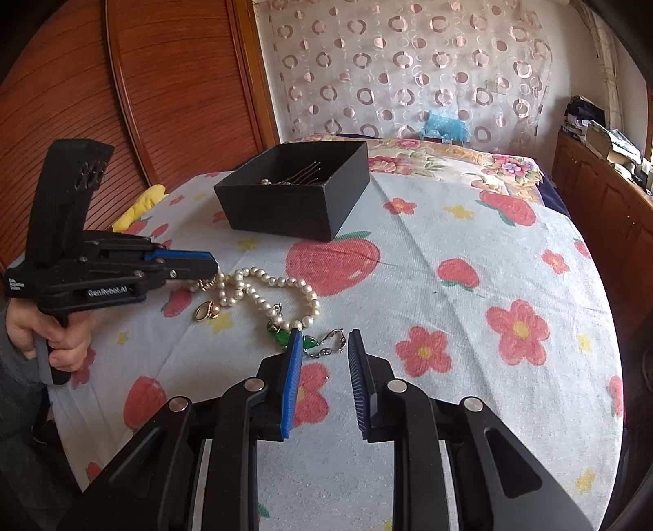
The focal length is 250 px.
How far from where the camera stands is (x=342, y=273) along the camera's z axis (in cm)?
19.8

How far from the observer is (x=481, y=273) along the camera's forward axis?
17.4cm

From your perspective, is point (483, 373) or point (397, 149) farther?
point (397, 149)

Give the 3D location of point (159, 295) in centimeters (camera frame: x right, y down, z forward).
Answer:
(-16.7, 2.0, 21.3)

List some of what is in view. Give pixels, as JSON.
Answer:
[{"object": "green-stone chain", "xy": [314, 341]}]

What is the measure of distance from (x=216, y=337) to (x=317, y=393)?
0.087 metres

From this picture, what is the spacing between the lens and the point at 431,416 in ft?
0.202

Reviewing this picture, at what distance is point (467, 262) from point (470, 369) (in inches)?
3.71

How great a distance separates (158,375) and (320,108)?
229.6 cm

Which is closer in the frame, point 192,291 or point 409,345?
point 409,345

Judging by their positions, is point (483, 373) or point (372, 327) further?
point (372, 327)

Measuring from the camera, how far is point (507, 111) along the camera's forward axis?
1190 millimetres

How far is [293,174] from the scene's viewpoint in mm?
320

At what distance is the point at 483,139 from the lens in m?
1.455

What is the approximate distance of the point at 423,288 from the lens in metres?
0.174

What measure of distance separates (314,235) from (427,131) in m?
1.950

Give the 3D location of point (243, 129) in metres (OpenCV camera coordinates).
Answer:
(-0.444, -0.785, 1.142)

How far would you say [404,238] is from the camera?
0.216 metres
